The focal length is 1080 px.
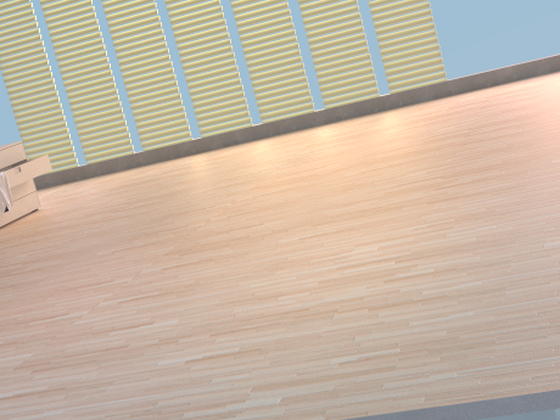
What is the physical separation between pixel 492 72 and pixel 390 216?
4850 mm

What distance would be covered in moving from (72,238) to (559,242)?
13.2 feet

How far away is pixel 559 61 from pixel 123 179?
4069 mm

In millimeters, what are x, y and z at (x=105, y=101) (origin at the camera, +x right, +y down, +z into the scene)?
(-1744, -1081, 10751)

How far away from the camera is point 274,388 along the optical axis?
319 cm

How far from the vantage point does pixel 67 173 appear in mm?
11016

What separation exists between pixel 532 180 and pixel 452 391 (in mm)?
2568

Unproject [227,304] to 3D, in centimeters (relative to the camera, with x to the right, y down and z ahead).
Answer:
(-21, 38, 433)

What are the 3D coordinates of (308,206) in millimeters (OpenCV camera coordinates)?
(161, -20, 6076)

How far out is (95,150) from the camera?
1090cm

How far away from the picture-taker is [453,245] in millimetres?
4344

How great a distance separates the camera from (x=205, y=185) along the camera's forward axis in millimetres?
8087

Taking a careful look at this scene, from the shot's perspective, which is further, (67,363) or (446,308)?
(67,363)

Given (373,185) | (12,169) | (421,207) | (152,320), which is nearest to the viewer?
(152,320)

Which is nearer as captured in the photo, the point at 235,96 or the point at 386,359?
the point at 386,359

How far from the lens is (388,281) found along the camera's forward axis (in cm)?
404

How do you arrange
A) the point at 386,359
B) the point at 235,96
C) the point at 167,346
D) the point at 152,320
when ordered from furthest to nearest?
1. the point at 235,96
2. the point at 152,320
3. the point at 167,346
4. the point at 386,359

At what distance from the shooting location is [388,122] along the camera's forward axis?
9050mm

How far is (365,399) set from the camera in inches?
115

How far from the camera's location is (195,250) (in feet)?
18.6

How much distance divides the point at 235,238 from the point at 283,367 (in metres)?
2.37

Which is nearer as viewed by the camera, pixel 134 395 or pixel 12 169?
pixel 134 395

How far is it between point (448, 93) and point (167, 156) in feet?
9.30
